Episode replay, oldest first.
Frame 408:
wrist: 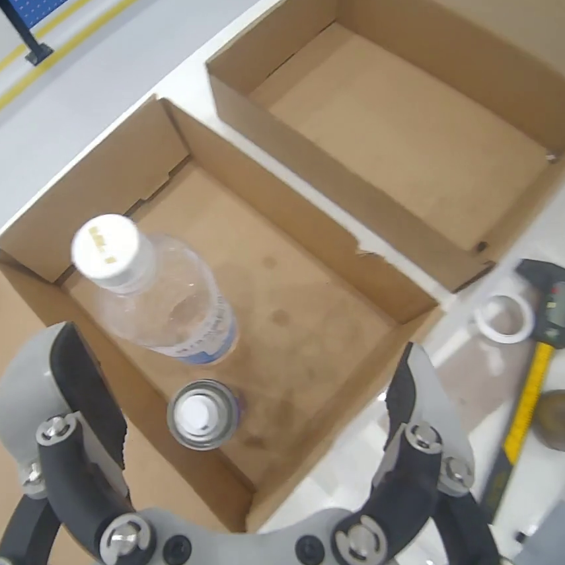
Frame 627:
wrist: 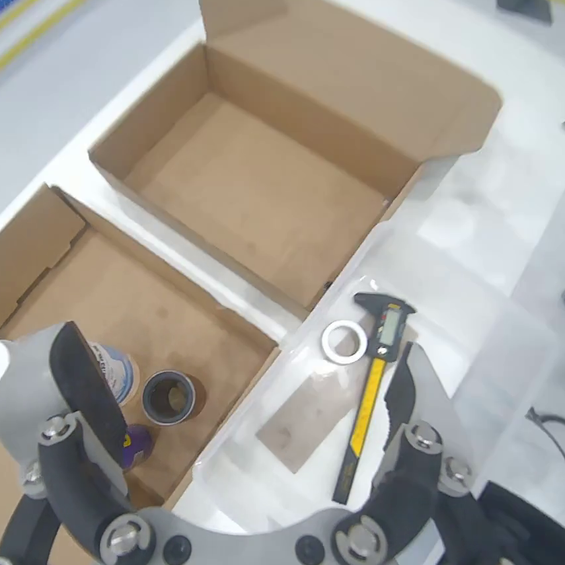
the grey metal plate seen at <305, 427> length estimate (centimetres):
13.1
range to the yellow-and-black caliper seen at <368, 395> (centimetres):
34.4
